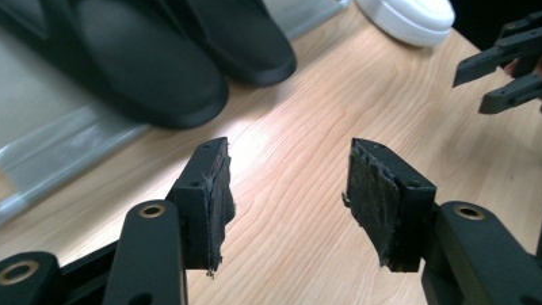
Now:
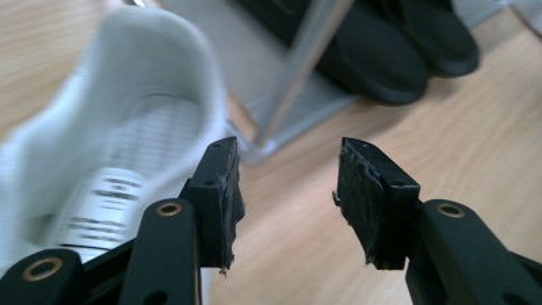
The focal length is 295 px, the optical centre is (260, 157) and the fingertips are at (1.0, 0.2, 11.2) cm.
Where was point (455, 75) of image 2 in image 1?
[271, 83]
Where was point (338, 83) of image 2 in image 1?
[123, 111]
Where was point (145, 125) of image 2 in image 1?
out of view
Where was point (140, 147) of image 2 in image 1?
out of view
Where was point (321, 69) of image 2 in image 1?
[105, 99]
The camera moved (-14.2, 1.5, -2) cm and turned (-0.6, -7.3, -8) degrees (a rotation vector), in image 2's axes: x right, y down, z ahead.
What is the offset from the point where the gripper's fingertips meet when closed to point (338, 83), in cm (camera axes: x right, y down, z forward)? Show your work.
In image 1: (123, 111)
Lens distortion: small
With the camera's turn undone = (123, 111) rotated by (0.6, 7.3, 8) degrees = (173, 95)
Parallax in x = 173 − 338 = -165 px
Pixels from centre = 173 − 260 = -87 px
Depth = (focal length × move right − pixels from centre × move ahead) ÷ parallax = (295 × (-14.2) − (-87) × (-2)) ÷ (-165) = (-4189 − 174) ÷ (-165) = -4363 ÷ (-165) = 26.4 cm
Right of the camera = (x − centre x) × depth ÷ focal length = (338 − 260) × 26.4 ÷ 295 = 7.0 cm
Down from the camera = (y − centre y) × depth ÷ focal length = (83 − 157) × 26.4 ÷ 295 = -6.6 cm
Offset = (right, down, depth) − fingertips = (7.0, -6.6, 26.4) − (1.0, 0.2, 11.2) = (6.0, -6.8, 15.2) cm
Between the fingers? no
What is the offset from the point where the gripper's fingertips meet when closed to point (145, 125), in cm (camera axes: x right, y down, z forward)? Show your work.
In image 1: out of view, so can't triangulate
Depth by eye ≈ 20.2 cm
Right of the camera = (x − centre x) × depth ÷ focal length = (145 − 260) × 20.2 ÷ 295 = -7.9 cm
Down from the camera = (y − centre y) × depth ÷ focal length = (125 − 157) × 20.2 ÷ 295 = -2.2 cm
Offset = (right, down, depth) − fingertips = (-7.9, -2.2, 20.2) − (1.0, 0.2, 11.2) = (-8.9, -2.4, 9.0) cm
Between the fingers? no
